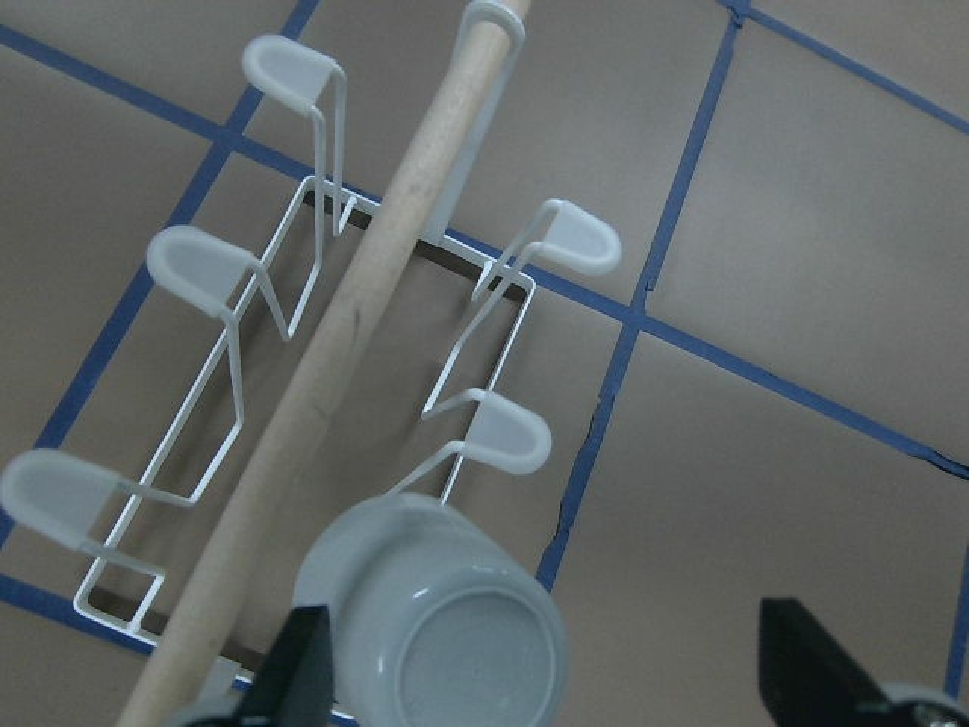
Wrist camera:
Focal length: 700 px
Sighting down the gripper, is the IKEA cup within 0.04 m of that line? yes
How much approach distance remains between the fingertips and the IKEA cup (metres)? 0.014
